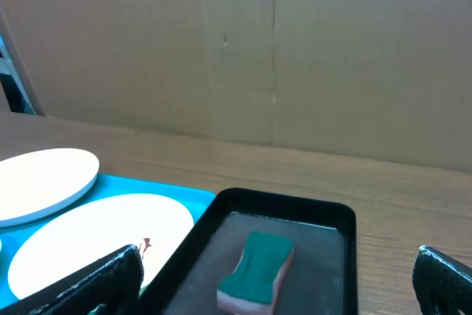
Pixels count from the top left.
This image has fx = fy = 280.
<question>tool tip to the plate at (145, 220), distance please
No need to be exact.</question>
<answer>0.34 metres</answer>
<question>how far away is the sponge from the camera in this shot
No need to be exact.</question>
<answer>0.27 metres</answer>
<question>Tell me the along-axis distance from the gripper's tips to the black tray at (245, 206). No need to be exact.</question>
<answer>0.27 metres</answer>
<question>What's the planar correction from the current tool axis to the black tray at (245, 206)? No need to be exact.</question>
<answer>0.05 metres left, 0.16 metres down</answer>
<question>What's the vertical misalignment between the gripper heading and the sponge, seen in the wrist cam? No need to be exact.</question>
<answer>0.15 metres down</answer>
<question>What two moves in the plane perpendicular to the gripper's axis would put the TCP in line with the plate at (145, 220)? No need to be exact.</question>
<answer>0.18 metres left, 0.17 metres down</answer>
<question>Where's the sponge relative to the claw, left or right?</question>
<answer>Left</answer>
